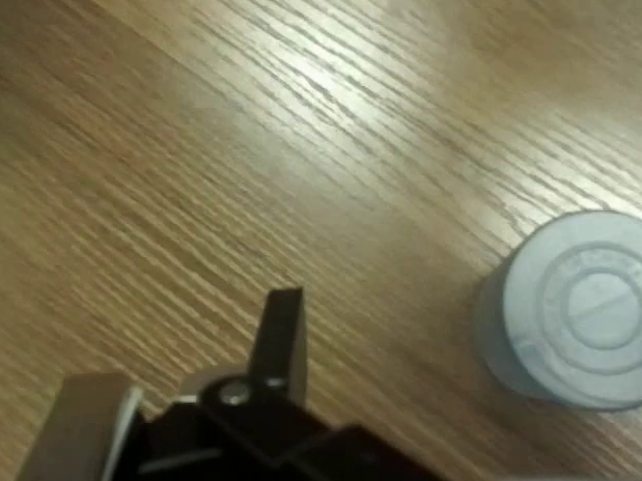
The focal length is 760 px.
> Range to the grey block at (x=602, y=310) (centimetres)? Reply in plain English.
Somewhere near 16.3 cm.
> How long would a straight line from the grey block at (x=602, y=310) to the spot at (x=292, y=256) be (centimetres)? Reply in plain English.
11.0 cm or so.
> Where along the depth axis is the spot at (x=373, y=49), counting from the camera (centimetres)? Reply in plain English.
Maybe 25.5 cm.
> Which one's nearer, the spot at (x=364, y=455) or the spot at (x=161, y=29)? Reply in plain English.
The spot at (x=364, y=455), it seems.
